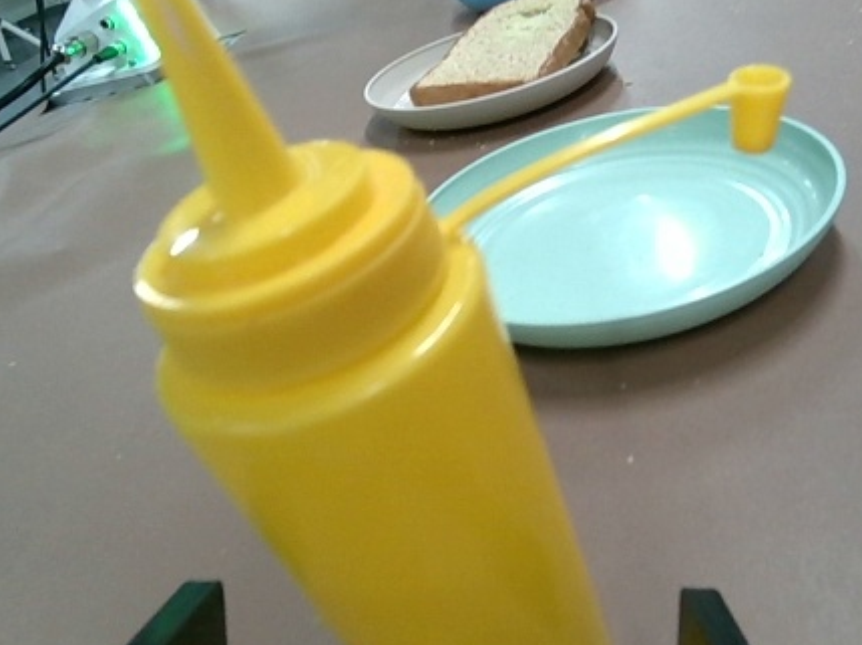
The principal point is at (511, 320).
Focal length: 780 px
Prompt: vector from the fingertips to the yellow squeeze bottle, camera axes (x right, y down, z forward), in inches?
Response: (-0.4, -2.1, -2.9)

